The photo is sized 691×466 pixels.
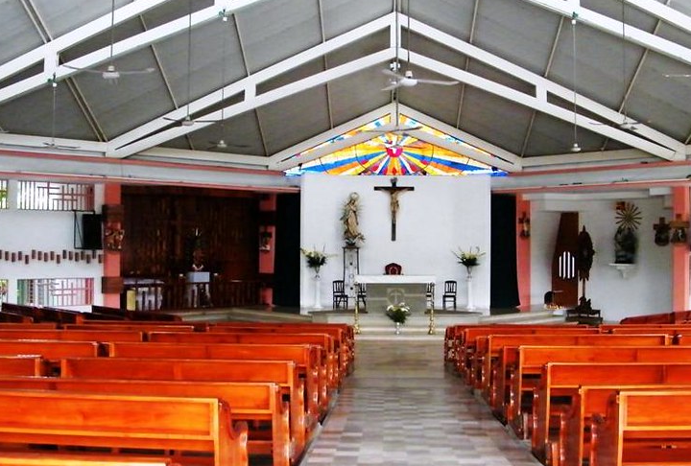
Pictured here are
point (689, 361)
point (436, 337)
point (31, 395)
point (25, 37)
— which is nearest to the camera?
point (31, 395)

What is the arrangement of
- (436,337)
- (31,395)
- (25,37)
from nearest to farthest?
(31,395)
(25,37)
(436,337)

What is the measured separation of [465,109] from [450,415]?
11544 millimetres

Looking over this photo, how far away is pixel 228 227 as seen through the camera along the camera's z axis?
19495 millimetres

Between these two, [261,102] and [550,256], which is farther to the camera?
[550,256]

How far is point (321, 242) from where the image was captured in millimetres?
18683

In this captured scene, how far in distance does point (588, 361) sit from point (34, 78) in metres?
9.85

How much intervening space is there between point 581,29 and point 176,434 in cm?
1124

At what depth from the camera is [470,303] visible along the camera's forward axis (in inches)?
717

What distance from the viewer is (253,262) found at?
1985 centimetres

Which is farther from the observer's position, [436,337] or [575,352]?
[436,337]

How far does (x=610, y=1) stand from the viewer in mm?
11739

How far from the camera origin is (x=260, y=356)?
601cm

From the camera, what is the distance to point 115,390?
4.02 metres

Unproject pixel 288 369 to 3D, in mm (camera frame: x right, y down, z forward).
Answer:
(-361, 868, 4996)

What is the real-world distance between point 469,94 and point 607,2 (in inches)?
209

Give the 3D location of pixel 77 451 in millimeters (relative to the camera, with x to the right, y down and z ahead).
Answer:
(-1590, 1297, 4711)

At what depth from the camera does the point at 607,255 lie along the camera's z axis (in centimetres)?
1907

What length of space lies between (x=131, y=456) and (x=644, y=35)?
11.3 meters

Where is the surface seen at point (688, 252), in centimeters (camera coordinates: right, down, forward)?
(719, 41, 1626)

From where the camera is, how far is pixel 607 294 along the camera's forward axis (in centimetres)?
1887

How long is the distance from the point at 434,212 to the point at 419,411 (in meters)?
11.8
